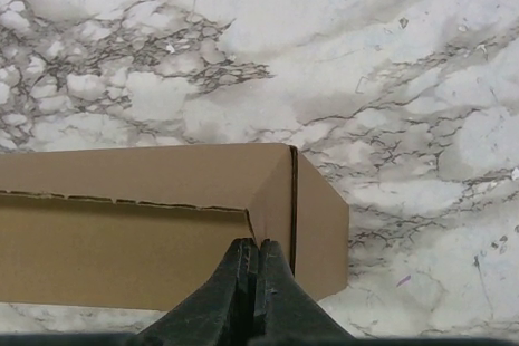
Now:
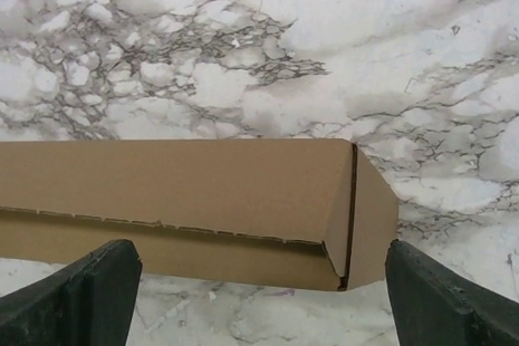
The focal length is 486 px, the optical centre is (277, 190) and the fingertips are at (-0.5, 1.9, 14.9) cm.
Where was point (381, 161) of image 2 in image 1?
[336, 167]
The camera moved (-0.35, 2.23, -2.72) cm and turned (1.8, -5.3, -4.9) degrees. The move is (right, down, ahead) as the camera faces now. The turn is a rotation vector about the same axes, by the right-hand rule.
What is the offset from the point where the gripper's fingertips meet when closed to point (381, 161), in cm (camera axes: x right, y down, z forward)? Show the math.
Same point in image 1: (336, 167)
Lens distortion: small
Corrected for the turn = (336, 167) rotated by (-1.8, 5.3, 4.9) degrees = (383, 189)
Disparity in y = 189 - 161 = 28 px
Pixels from centre = 189 - 190 = -1 px
Depth = (focal length * move down - pixels from centre * move ahead) / disparity = (486 * 2.23 - (-1) * (-2.72)) / 28 = (1083.78 - 2.72) / 28 = 1081.06 / 28 = 38.6 cm
Right of the camera = (x - centre x) * depth / focal length = (381 - 277) * 38.6 / 486 = 8.3 cm
Down from the camera = (y - centre y) * depth / focal length = (161 - 190) * 38.6 / 486 = -2.3 cm
From the fingertips = (right, down, depth) - fingertips = (8.3, -2.3, 38.6) - (-0.5, 1.9, 14.9) = (8.8, -4.2, 23.7) cm
Between the fingers? no
